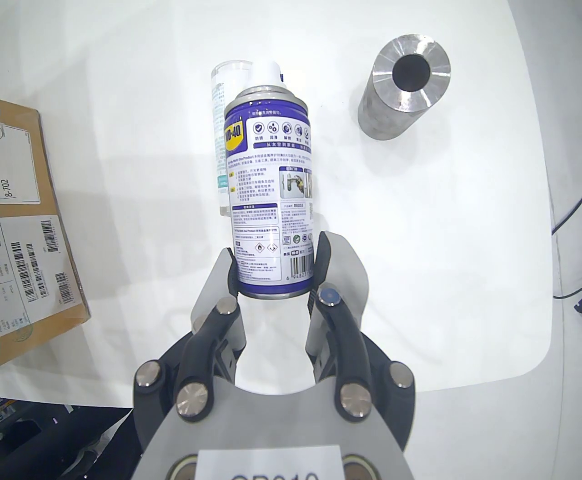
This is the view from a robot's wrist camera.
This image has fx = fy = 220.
> If I'm looking through this camera, how far away is the point at (234, 107)?
93 mm.
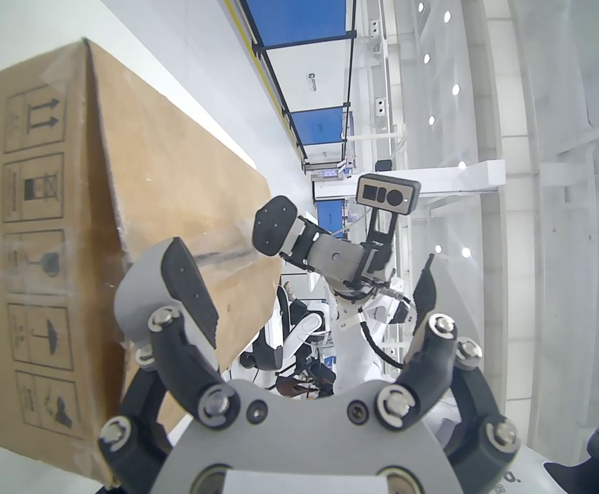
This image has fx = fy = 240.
> If I'm looking through this camera, how far away is the point at (473, 398)?
66 mm.
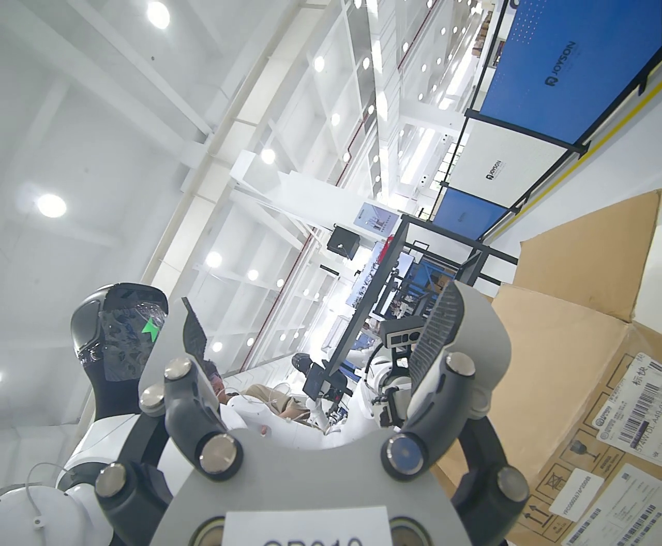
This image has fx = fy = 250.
> If I'm looking through this camera, how far away is the point at (400, 332)?
377 mm.
